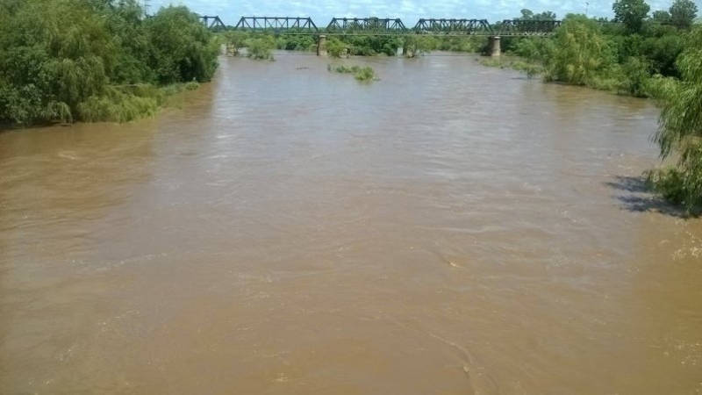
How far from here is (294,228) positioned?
14273 millimetres

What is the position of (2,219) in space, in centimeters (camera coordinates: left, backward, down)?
(808, -1457, 52)

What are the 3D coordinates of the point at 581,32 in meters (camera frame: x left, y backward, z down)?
(-16.82, -45.91, -12.02)

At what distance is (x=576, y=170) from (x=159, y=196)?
41.9 feet

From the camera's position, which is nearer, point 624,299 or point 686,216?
point 624,299

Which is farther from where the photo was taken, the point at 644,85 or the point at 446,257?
the point at 644,85

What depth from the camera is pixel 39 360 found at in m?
8.91

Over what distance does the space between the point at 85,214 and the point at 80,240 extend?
73.5 inches

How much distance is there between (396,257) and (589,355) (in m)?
4.49

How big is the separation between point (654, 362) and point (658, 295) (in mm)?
2503

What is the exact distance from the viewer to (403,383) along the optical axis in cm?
855

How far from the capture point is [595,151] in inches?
910

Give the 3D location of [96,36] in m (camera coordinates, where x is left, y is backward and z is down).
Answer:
(10.80, -26.64, -6.82)

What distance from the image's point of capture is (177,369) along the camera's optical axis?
8.79 meters

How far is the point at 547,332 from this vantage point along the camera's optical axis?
9.84m

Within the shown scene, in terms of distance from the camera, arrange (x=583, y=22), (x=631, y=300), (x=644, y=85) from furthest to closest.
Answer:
1. (x=583, y=22)
2. (x=644, y=85)
3. (x=631, y=300)

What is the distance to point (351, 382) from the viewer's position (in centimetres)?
855

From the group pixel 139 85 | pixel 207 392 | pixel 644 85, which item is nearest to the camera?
pixel 207 392

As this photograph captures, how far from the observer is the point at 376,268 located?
479 inches

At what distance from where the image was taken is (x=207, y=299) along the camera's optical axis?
10758 millimetres

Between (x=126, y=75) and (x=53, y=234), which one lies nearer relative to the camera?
(x=53, y=234)

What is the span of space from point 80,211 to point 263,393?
919 centimetres

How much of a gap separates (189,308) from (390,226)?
18.2 feet
